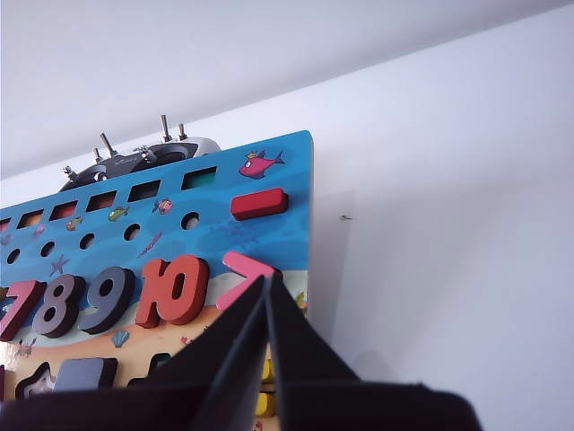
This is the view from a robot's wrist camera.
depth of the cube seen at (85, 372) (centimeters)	20.4
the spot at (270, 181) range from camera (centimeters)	23.3
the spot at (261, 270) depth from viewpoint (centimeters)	19.7
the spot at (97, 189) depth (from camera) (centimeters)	29.5
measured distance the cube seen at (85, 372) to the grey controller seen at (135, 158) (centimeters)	19.3
